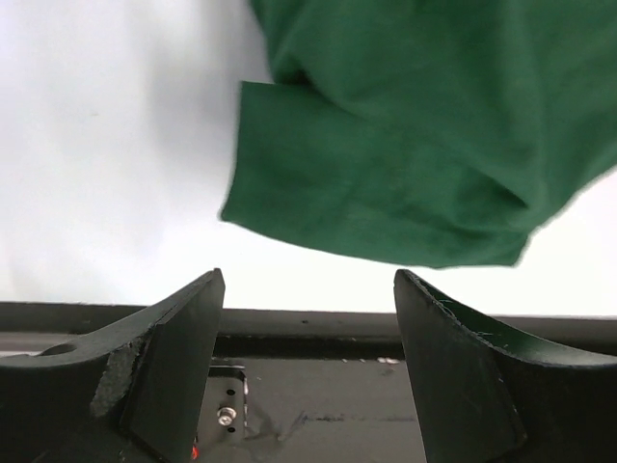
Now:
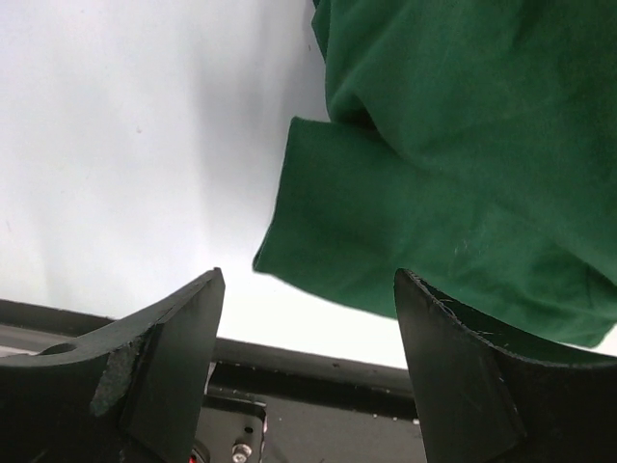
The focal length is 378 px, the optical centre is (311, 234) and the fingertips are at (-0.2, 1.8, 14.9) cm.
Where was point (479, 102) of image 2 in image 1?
[393, 55]
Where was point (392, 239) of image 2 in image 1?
[339, 181]
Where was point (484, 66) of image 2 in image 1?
[394, 25]
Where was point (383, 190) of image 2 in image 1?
[325, 137]
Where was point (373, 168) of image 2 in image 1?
[314, 118]
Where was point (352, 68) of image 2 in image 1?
[288, 34]
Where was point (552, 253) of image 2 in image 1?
[470, 181]
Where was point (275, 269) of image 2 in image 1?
[239, 216]
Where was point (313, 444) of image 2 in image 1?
[292, 397]
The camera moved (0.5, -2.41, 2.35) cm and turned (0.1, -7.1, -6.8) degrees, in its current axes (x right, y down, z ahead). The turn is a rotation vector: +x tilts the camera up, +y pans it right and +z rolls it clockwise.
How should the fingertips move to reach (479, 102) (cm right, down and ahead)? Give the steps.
In image 1: (393, 55)
Lens distortion: small
Without the rotation = (393, 55) rotated by (-0.1, 7.1, 6.8) degrees = (465, 63)
Shift in y = 63 - 102 = -39 px
Pixels from centre = 63 - 234 = -171 px
Depth = (focal length * move down - pixels from centre * move ahead) / shift = (378 * (-2.41) - (-171) * 2.35) / (-39) = (-910.98 - (-401.85)) / (-39) = -509.13 / (-39) = 13.1 cm
Right of the camera = (x - centre x) * depth / focal length = (479 - 311) * 13.1 / 378 = 5.8 cm
Down from the camera = (y - centre y) * depth / focal length = (102 - 234) * 13.1 / 378 = -4.6 cm
Offset = (right, down, depth) - fingertips = (5.8, -4.6, 13.1) - (-0.2, 1.8, 14.9) = (6.0, -6.4, -1.8) cm
Would closing now pinch that exact spot? no
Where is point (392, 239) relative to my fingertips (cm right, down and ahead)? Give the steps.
In image 1: (339, 181)
Lens distortion: small
Without the rotation = (339, 181) rotated by (-0.1, 7.1, 6.8) degrees = (393, 187)
Shift in y = 187 - 239 = -52 px
Pixels from centre = 187 - 234 = -47 px
Depth = (focal length * move down - pixels from centre * move ahead) / shift = (378 * (-2.41) - (-47) * 2.35) / (-52) = (-910.98 - (-110.45)) / (-52) = -800.53 / (-52) = 15.4 cm
Right of the camera = (x - centre x) * depth / focal length = (392 - 311) * 15.4 / 378 = 3.3 cm
Down from the camera = (y - centre y) * depth / focal length = (239 - 234) * 15.4 / 378 = 0.2 cm
Offset = (right, down, depth) - fingertips = (3.3, 0.2, 15.4) - (-0.2, 1.8, 14.9) = (3.5, -1.6, 0.5) cm
Would closing now pinch that exact spot? maybe
